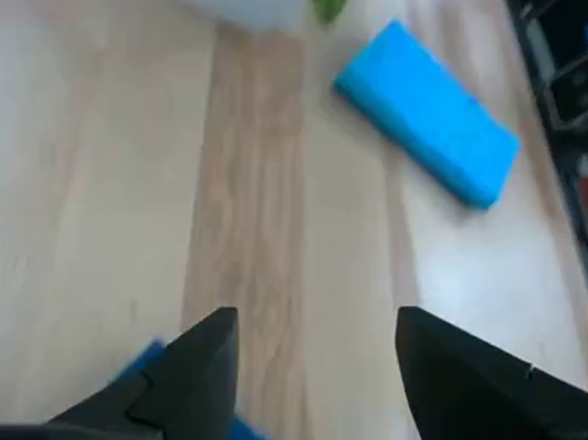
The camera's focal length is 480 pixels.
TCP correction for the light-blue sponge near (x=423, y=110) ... Right: 6 centimeters; up: 4 centimeters
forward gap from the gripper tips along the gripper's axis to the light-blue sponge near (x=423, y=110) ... 16 centimeters
